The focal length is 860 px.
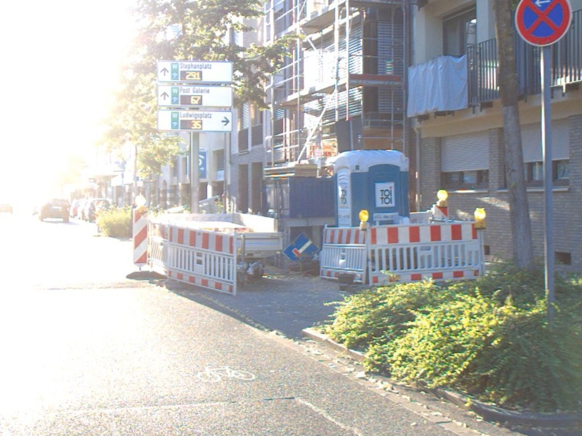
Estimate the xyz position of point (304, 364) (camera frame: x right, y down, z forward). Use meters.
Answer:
(0.13, 1.32, 8.21)

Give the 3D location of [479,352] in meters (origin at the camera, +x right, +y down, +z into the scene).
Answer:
(1.42, 0.96, 6.49)

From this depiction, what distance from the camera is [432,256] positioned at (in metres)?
14.9

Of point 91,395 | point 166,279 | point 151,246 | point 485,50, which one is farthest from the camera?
point 485,50

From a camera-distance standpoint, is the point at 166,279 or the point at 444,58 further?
the point at 444,58

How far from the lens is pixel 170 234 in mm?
17208

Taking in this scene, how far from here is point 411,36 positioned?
2294cm

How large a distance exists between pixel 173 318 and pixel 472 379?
5.49 m

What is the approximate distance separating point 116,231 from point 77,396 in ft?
89.9

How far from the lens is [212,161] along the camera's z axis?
45.5 m

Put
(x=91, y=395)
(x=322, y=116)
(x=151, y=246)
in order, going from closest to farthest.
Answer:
(x=91, y=395)
(x=151, y=246)
(x=322, y=116)

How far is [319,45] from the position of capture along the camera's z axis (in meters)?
26.8

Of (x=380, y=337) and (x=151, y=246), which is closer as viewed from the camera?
(x=380, y=337)

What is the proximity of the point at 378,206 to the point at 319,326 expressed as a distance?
609cm

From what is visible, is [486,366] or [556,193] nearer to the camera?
[486,366]

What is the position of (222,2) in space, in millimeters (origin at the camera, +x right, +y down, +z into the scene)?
(-1726, -5193, 21740)

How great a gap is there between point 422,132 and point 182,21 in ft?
22.3

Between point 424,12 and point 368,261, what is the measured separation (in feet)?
30.2

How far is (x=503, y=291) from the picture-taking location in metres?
8.16

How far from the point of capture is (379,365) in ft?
25.7

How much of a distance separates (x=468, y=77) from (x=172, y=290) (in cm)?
879

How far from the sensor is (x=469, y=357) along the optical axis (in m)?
6.54

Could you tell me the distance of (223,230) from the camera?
52.8 feet
